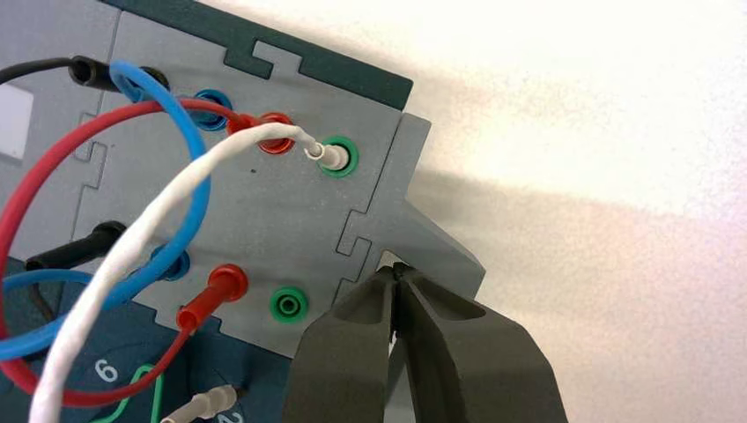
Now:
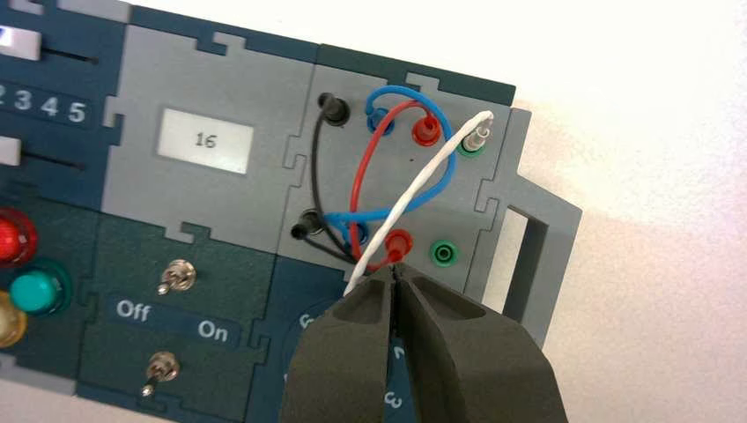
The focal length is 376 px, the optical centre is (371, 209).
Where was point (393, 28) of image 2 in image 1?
out of view
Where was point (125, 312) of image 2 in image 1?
out of view
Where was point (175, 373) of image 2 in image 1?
out of view
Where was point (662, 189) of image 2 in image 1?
[722, 195]
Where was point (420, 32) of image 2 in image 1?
out of view
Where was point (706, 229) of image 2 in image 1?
out of view
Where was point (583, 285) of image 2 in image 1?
[612, 319]
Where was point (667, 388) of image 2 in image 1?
out of view
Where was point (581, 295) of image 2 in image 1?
[610, 330]
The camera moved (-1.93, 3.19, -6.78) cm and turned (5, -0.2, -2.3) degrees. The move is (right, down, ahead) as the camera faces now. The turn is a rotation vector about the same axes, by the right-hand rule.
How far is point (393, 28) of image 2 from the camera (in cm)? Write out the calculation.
Match in image 1: out of view, so can't triangulate
Estimated depth ≈ 26.9 cm
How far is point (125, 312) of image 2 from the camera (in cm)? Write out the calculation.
Match in image 1: out of view, so can't triangulate
Estimated depth ≈ 21.1 cm
